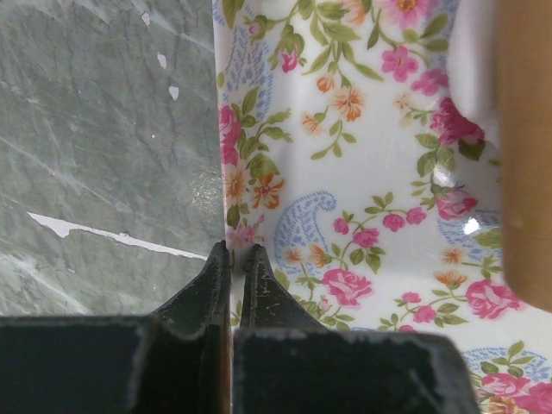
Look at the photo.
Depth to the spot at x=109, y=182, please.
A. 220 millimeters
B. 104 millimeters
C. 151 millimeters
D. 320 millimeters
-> C
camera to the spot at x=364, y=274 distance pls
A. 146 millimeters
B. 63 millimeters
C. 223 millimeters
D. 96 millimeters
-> A
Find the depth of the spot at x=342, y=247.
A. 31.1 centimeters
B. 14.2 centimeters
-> B
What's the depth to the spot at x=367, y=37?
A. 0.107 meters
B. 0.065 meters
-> A
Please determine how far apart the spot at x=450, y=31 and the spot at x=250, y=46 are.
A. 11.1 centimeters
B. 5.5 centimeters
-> B
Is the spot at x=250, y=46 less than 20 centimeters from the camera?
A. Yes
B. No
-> A
